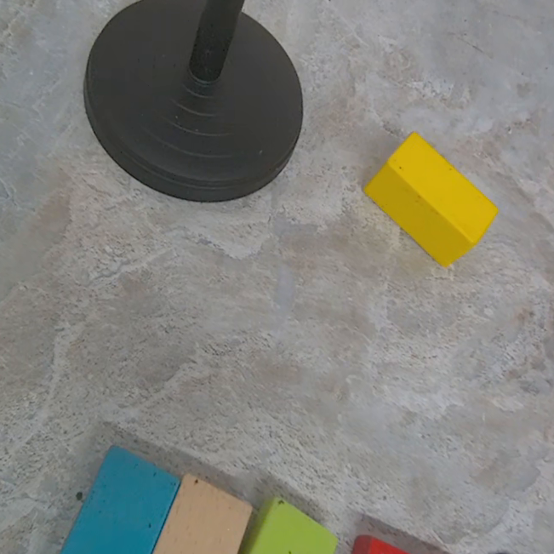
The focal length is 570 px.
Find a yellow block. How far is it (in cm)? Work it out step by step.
Position in the image: (417, 187)
Endpoints: (388, 160), (476, 242)
Size in the image = sqrt((476 - 388)^2 + (242 - 160)^2) = 120 px
Real size: about 5.5 cm
Depth = focal length * real size / size in the image = 570 * 5.5 / 120 = 26.1 cm
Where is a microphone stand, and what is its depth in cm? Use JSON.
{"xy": [190, 73], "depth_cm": 27.3}
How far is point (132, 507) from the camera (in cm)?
20.1
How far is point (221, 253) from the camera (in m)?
0.263
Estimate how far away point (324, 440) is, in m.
0.242
